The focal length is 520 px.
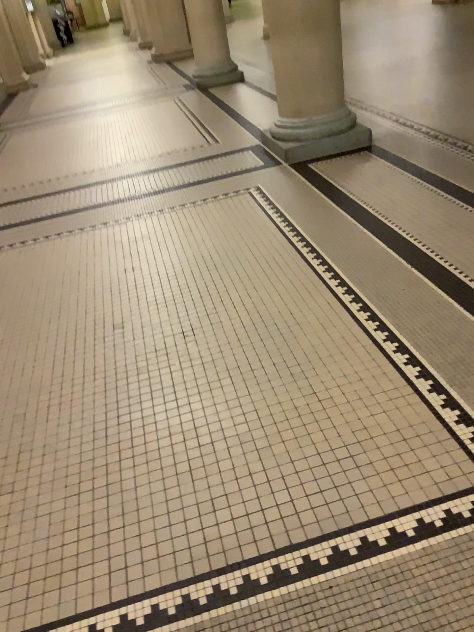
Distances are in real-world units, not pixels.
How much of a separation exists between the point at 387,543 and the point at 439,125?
402 cm

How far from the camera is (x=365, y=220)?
3.07 meters

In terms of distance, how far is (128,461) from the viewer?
5.76 ft

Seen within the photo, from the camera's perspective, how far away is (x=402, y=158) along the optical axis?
154 inches

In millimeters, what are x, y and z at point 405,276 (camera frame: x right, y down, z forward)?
(797, -154, 2463)

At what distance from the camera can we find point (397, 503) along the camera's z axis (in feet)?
4.74

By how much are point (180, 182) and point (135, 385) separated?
2.56 metres

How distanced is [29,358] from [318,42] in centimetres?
308

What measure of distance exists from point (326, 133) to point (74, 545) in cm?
360

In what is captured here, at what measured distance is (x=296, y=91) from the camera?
4.09 m

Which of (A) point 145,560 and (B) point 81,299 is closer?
(A) point 145,560

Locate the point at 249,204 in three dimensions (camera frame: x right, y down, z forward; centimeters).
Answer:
(9, -72, 360)

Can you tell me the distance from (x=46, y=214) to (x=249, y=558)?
11.3ft

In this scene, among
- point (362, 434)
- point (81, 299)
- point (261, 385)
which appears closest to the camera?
point (362, 434)

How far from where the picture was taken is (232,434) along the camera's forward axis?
1785 mm

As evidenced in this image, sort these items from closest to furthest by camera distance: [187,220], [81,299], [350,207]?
[81,299] < [350,207] < [187,220]

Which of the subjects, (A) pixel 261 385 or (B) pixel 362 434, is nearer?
(B) pixel 362 434

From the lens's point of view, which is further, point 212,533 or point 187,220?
point 187,220

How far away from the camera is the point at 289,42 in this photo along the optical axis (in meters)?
3.89

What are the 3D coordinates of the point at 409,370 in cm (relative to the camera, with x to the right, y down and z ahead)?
(63, 22, 189)

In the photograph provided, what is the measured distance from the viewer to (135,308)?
264cm

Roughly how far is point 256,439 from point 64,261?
2068 millimetres

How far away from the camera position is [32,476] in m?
1.77
